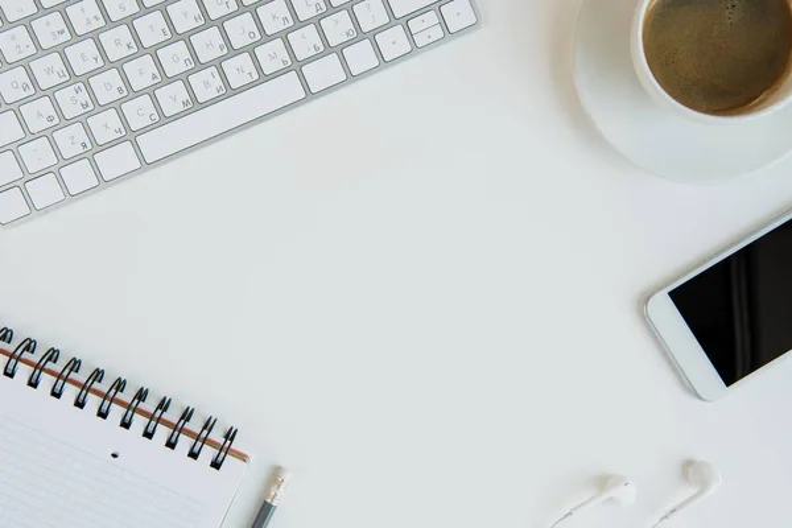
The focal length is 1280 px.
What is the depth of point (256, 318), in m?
0.709
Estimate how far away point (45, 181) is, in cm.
67.8
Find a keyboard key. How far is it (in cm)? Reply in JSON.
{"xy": [221, 118], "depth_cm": 67.9}
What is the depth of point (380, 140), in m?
0.696
